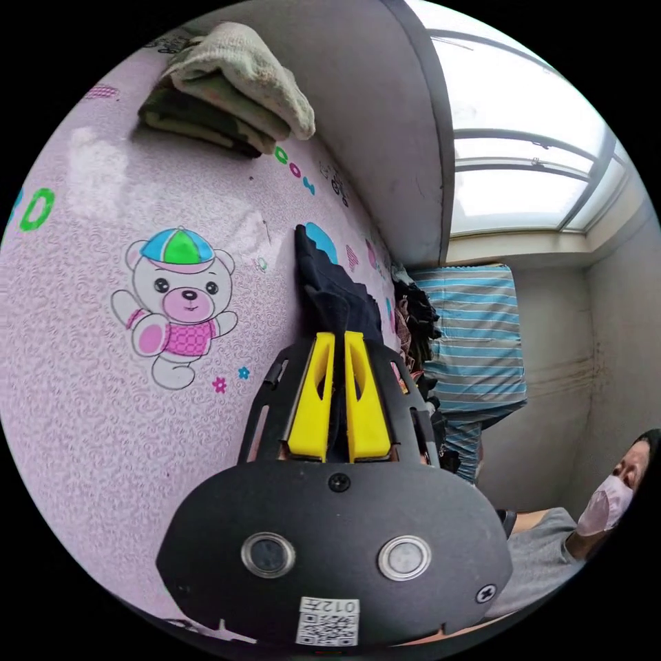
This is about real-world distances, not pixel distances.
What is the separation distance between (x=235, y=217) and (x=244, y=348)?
18.5 centimetres

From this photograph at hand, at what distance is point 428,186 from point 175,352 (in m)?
1.201

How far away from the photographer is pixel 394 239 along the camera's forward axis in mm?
1322

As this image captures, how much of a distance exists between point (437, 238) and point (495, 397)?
1.474 metres

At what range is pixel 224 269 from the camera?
20.9cm

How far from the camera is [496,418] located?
54.17 inches

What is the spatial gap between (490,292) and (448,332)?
1.903 ft

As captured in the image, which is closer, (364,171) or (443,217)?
(364,171)

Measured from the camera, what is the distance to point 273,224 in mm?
294

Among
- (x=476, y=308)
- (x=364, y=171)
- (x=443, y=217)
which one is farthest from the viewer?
(x=476, y=308)

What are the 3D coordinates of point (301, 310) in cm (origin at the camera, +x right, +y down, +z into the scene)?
(-5.8, -4.8, 34.8)

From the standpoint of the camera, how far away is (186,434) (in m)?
0.145

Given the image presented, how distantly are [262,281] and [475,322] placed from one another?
1830mm

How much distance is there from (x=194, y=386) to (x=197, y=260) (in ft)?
0.453

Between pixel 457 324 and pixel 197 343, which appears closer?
pixel 197 343

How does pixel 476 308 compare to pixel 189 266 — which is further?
pixel 476 308

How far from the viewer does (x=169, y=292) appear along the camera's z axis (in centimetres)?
15.0

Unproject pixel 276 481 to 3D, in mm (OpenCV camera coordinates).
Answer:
(-17, 43, 46)

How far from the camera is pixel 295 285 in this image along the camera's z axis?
337mm

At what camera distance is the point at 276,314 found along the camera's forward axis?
0.941 feet

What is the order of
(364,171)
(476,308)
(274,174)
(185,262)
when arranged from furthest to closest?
(476,308), (364,171), (274,174), (185,262)

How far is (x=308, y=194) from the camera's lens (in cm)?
41.1

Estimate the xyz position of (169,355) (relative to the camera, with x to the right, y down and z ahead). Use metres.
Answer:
(-0.157, 0.019, 0.145)
